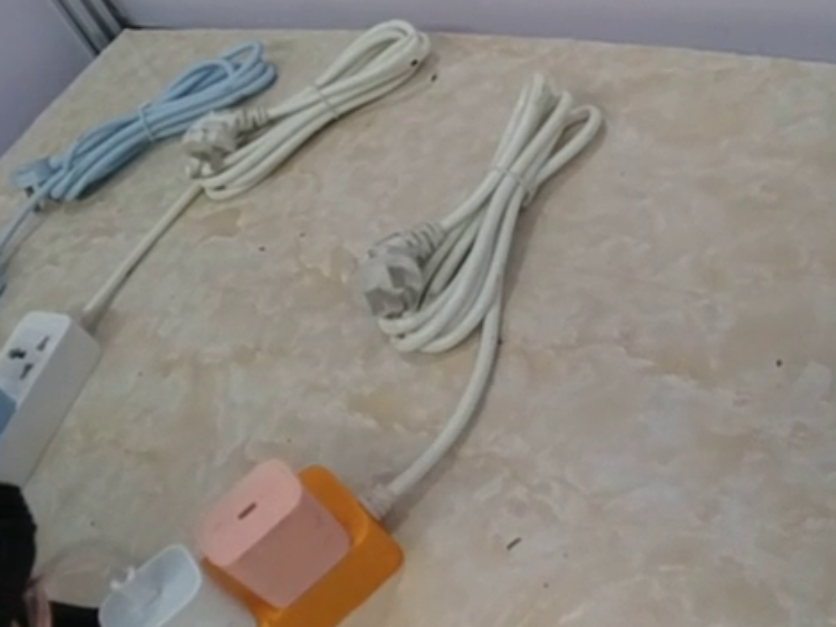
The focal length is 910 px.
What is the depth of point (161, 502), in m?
0.427
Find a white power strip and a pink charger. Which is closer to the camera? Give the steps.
White power strip: at (45, 365), depth ≈ 47.2 cm
Pink charger: at (270, 535), depth ≈ 31.2 cm
Depths: 31.2 < 47.2
Closer to the camera: pink charger
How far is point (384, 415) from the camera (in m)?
0.420
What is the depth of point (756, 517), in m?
0.340
